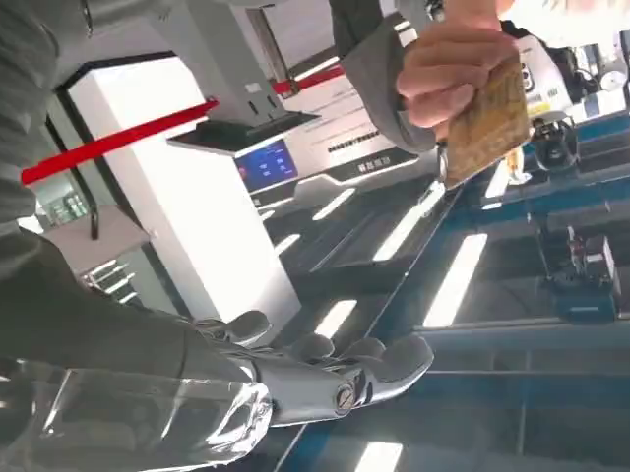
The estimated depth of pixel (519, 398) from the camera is 221.6 cm.
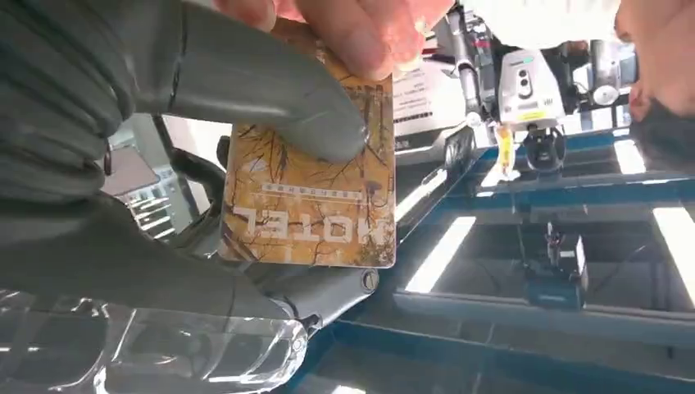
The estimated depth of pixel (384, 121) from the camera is 12.6 cm.
